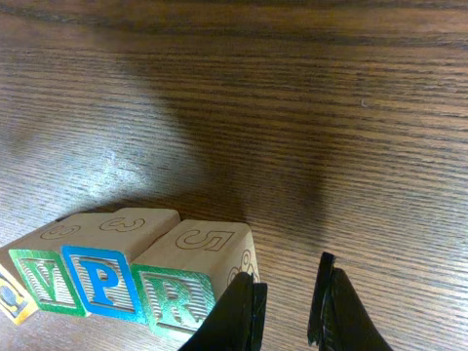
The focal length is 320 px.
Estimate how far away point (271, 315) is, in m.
0.130
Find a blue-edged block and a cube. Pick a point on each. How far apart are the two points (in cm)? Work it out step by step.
Blue-edged block: pixel (97, 264), depth: about 10.6 cm
Cube: pixel (184, 271), depth: about 9.3 cm
Difference in the image plane: about 3.3 cm
Depth difference = 10.6 - 9.3 = 1.3 cm
Straight-line distance = sqrt(difference in the image plane^2 + depth difference^2) = sqrt(3.3^2 + 1.3^2) = 3.5 cm
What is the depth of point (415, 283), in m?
0.103
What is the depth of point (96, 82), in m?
0.118
